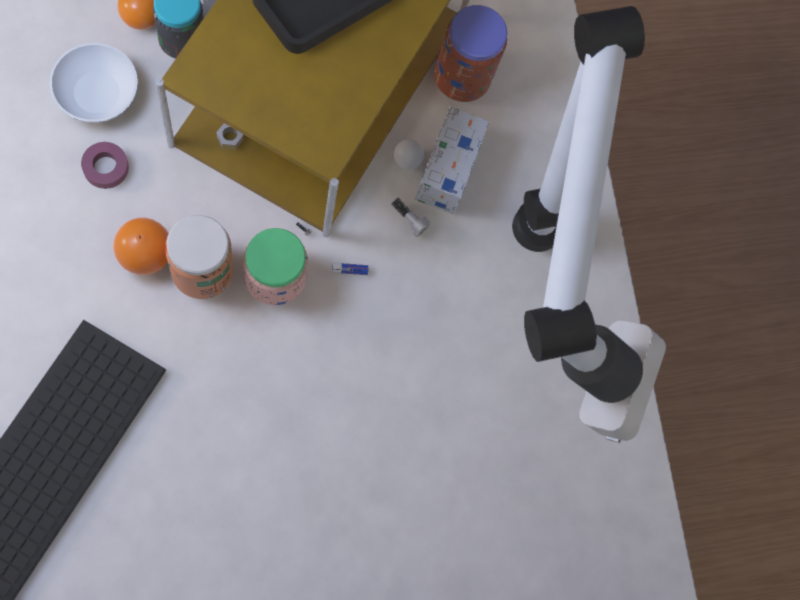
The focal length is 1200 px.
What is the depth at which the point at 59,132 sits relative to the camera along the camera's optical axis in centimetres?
168.7

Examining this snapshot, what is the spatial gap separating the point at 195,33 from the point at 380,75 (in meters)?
0.241

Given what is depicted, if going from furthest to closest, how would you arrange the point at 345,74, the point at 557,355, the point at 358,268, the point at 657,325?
the point at 657,325 → the point at 358,268 → the point at 345,74 → the point at 557,355

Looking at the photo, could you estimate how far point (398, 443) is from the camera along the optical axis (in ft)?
5.325

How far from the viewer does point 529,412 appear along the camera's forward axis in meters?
1.654

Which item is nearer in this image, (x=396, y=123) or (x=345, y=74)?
(x=345, y=74)

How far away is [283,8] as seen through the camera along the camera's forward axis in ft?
5.073

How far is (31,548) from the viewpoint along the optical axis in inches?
59.83

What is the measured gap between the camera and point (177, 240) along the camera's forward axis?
1.538m

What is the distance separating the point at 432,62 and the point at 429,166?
0.200 metres

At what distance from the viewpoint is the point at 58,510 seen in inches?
60.46

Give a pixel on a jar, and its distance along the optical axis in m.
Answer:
(275,266), 1.570 m

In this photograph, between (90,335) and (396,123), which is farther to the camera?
(396,123)

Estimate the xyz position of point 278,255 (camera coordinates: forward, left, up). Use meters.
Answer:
(1.574, 0.159, 0.058)

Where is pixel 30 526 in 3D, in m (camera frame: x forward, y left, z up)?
(1.527, 0.469, -0.288)

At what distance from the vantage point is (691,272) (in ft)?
8.283

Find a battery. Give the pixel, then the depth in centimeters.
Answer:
[350, 268], 166.6 centimeters

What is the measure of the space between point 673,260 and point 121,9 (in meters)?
1.317

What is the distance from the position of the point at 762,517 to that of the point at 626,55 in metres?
1.386
